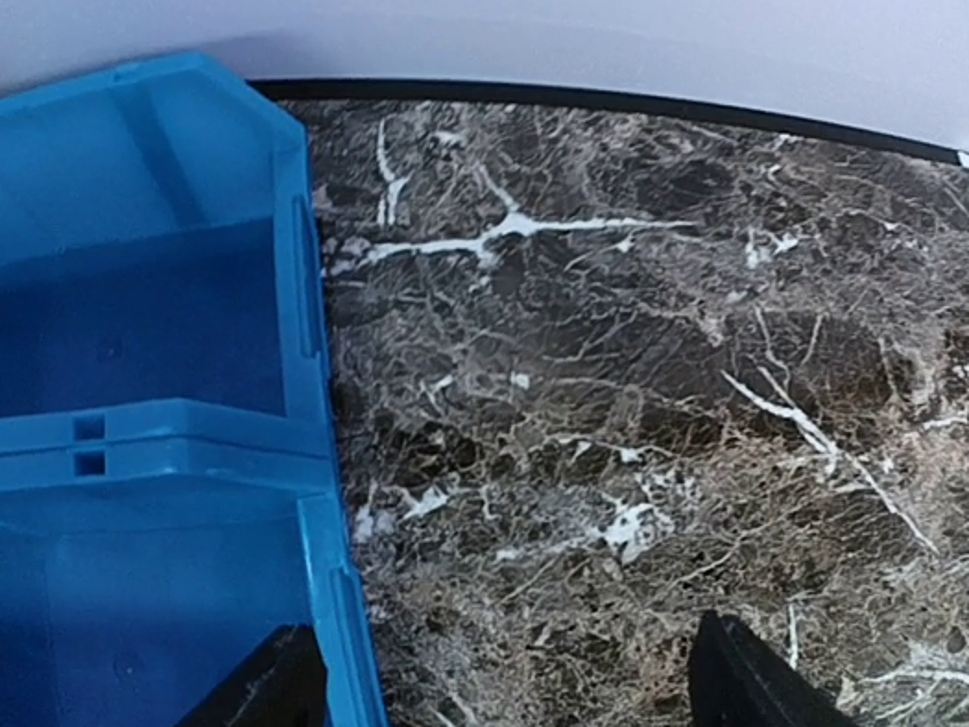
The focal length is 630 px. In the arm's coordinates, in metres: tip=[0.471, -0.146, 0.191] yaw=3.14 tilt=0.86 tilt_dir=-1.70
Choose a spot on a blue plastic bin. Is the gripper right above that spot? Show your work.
Blue plastic bin: pixel (117, 235)
Going straight down, the gripper lands at: (448, 620)
Gap right in the picture ≈ -0.179 m
Gap up in the picture ≈ 0.177 m
Picture right, in the arm's axes = (cos(yaw), sin(yaw)) = (cos(3.14), sin(3.14)) = (-1.000, 0.002)
Picture up, in the arm's axes = (-sin(yaw), cos(yaw)) = (-0.002, -1.000)
Move = gap right * picture right + gap up * picture up = -0.179 * (-1.000, 0.002) + 0.177 * (-0.002, -1.000) = (0.179, -0.177) m
Target = tip + move = (0.471, -0.146) + (0.179, -0.177) = (0.650, -0.323) m
Length of the move = sqrt(0.179^2 + (-0.177)^2) = 0.252 m
Lined up (within 0.02 m)? 0.252 >= 0.02, so no
